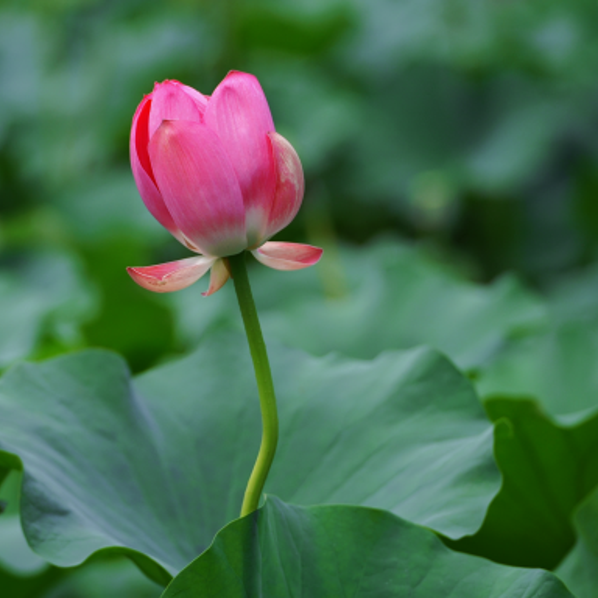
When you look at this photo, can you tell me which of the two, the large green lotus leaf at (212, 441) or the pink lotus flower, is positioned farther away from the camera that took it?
That would be the large green lotus leaf.
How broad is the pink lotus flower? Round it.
Somewhere near 0.12 metres.
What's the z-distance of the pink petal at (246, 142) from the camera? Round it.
That's 0.76 metres.
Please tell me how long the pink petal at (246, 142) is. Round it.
0.10 metres or so.
